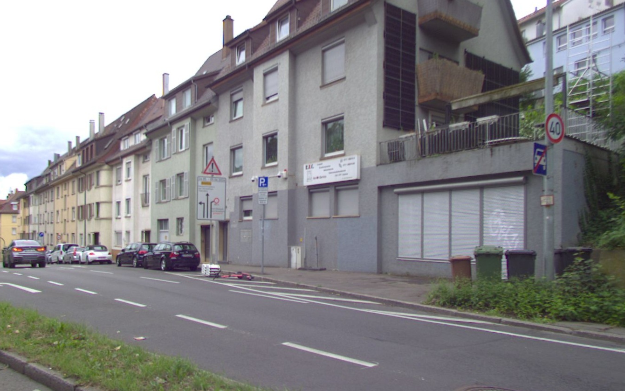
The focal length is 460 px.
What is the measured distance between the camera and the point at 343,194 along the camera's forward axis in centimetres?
1891

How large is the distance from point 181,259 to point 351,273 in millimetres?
8282

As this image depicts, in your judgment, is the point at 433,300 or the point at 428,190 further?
the point at 428,190

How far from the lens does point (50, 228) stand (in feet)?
197

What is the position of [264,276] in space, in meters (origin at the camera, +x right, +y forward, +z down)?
(-1.90, 17.92, 3.08)

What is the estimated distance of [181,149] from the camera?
30617 millimetres

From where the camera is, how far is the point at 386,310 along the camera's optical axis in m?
10.2

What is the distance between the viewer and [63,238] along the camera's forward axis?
2106 inches

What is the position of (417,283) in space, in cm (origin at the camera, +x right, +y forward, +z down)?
(317, 1449, 261)

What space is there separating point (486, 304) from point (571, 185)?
17.1 feet

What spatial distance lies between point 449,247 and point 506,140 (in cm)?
389

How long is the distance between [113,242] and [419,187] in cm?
3350

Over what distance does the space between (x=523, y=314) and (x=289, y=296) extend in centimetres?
578

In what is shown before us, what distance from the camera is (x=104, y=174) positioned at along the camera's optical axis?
1653 inches

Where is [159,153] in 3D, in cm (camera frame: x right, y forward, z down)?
(-1133, 3370, -305)

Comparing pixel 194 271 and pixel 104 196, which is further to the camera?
pixel 104 196

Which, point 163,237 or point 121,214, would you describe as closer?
point 163,237

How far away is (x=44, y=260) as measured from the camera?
25.0 metres

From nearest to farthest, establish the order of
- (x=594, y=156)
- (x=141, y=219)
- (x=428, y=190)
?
(x=594, y=156)
(x=428, y=190)
(x=141, y=219)

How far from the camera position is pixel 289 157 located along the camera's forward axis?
21.0 m

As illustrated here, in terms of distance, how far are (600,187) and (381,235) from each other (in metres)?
6.55

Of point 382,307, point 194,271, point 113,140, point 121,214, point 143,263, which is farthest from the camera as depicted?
point 113,140

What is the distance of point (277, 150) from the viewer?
70.3 ft
